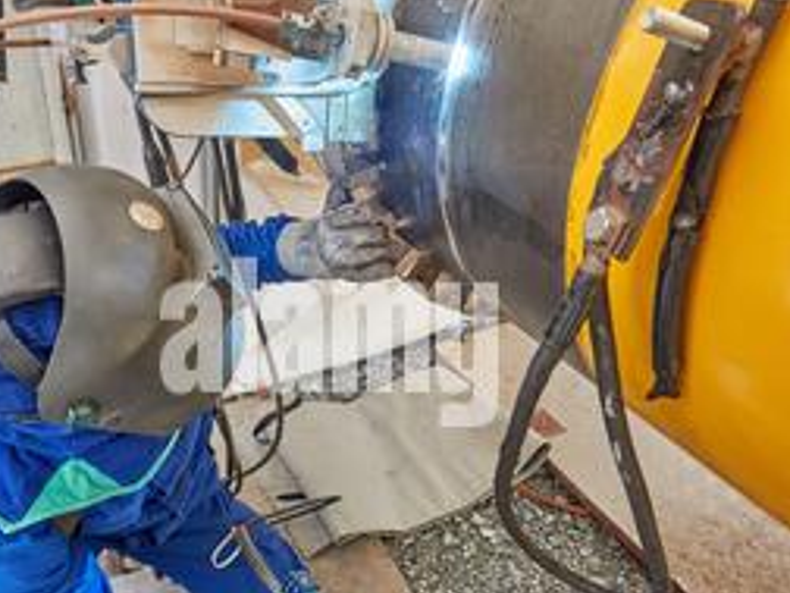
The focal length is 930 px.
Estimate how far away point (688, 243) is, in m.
0.72
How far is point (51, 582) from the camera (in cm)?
121.8
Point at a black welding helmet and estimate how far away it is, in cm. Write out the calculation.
Location: (126, 302)
Endpoints: (83, 167), (170, 434)
Apparent size = sqrt((170 - 83)**2 + (434 - 167)**2) = 281 px
Real size ~ 31.8 cm
Depth = focal length * real size / apparent size = 930 * 31.8 / 281 = 105.2 cm
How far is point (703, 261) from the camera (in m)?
0.72
